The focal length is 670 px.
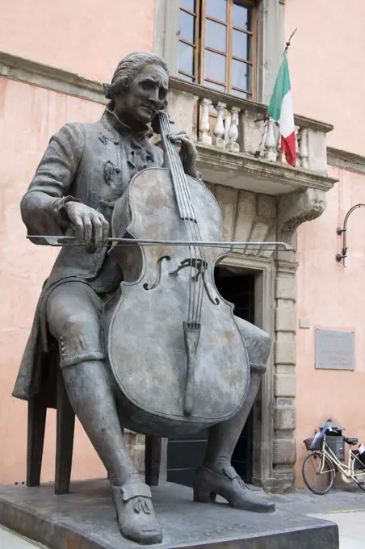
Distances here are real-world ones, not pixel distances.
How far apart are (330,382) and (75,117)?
4.54 meters

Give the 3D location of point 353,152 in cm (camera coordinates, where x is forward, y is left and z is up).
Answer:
(929, -236, 168)

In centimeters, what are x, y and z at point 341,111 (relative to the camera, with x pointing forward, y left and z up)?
(938, -221, 228)

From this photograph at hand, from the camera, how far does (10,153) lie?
22.1 ft

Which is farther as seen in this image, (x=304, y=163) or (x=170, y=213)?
(x=304, y=163)

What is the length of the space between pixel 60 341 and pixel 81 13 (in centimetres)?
626

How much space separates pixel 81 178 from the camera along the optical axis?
254 centimetres

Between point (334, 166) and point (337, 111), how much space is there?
0.83 meters

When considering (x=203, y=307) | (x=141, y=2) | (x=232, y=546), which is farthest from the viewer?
(x=141, y=2)

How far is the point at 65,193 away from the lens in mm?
2555

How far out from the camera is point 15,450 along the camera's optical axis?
20.5 feet

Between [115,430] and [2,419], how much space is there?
4.59 metres

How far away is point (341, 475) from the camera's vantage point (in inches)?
319

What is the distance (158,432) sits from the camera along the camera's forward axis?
6.69ft

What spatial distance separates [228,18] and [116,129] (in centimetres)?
690

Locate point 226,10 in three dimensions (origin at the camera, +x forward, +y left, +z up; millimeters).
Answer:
(8945, -585, 3505)

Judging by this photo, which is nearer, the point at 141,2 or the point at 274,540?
the point at 274,540

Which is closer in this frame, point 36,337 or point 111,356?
point 111,356

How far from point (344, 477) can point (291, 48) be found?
18.4ft

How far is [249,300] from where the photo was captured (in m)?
8.58

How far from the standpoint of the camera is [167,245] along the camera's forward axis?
2.21 metres

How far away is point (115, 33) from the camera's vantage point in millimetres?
7723

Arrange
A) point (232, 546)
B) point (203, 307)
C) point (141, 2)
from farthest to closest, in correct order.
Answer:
point (141, 2) > point (203, 307) > point (232, 546)
